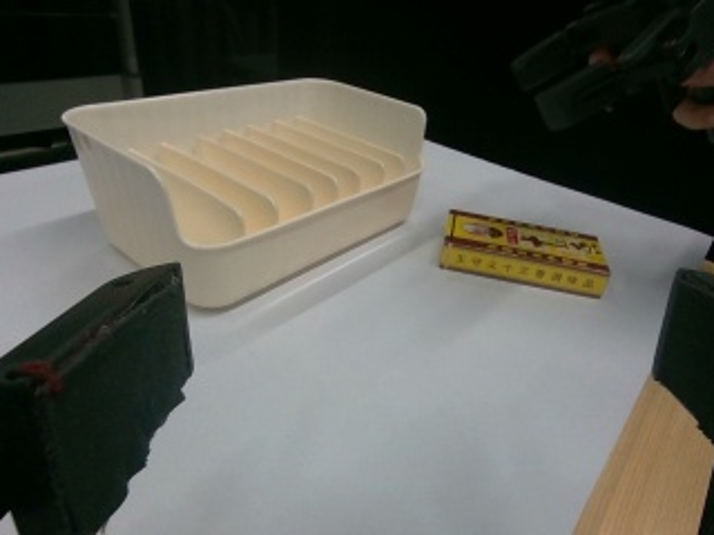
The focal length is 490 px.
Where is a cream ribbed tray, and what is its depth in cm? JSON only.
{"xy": [248, 168], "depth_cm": 34.0}
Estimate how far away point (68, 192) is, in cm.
40.4
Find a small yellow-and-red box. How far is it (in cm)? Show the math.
Position in the image: (523, 253)
Edges: (445, 238), (607, 269)
Span in pixels = sqrt((607 - 445)**2 + (269 - 238)**2) = 165 px
Physical span ~ 11.8 cm
Depth = focal length * physical span / span in pixels = 490 * 11.8 / 165 = 35.0 cm
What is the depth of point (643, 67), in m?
0.246
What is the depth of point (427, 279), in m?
0.352
